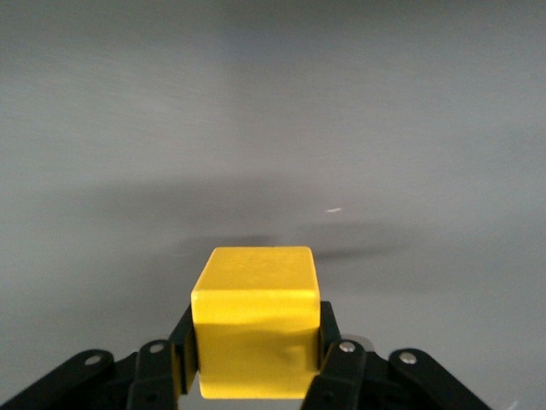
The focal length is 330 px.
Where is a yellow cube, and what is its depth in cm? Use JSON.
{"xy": [254, 295], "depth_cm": 12.5}
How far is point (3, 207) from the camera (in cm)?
24.7
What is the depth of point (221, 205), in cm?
24.2
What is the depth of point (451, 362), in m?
0.27
